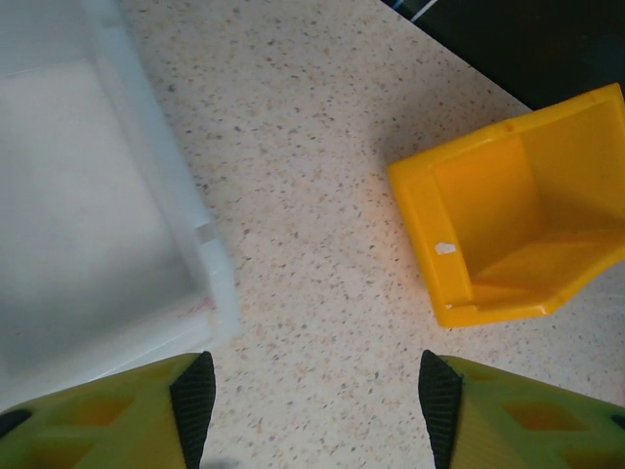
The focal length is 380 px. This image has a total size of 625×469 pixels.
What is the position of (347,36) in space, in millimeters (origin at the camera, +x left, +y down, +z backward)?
(-25, -145, -277)

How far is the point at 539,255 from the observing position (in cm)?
30.4

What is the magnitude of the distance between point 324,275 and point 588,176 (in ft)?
0.75

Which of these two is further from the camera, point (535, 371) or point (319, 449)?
point (535, 371)

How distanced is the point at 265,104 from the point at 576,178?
260 mm

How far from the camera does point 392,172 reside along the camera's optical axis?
0.842ft

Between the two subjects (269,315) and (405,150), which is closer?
(269,315)

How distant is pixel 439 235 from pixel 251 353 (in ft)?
0.47

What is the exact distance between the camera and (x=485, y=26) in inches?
11.42

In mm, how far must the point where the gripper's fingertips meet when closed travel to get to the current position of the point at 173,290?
152

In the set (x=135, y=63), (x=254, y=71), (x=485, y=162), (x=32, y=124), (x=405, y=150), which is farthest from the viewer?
(x=485, y=162)

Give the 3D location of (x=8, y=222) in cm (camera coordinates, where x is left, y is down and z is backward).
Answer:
(15.5, -0.6, -19.1)

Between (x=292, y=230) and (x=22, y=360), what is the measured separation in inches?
6.35

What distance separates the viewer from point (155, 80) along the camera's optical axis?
0.731 ft

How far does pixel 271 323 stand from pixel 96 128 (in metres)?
0.15

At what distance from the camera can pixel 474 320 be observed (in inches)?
9.92

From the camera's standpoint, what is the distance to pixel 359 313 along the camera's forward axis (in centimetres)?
26.8

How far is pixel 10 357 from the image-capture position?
18.9 cm

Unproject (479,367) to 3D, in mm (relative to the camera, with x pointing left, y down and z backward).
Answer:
(-35, 28, -80)

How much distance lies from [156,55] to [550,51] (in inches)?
11.40

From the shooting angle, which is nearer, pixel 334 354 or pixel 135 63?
pixel 135 63

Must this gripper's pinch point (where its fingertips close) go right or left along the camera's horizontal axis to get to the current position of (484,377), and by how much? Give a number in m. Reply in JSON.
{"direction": "right", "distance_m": 0.033}

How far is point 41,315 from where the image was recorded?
19.5 centimetres

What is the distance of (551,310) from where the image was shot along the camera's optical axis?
0.23 meters

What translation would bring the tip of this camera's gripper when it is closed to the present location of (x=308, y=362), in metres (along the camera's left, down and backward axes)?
(0.004, 0.051, -0.158)

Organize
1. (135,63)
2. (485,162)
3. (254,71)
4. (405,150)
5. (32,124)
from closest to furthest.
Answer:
(135,63) → (32,124) → (254,71) → (405,150) → (485,162)

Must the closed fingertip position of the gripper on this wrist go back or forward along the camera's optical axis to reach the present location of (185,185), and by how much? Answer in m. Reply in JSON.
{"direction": "forward", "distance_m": 0.058}
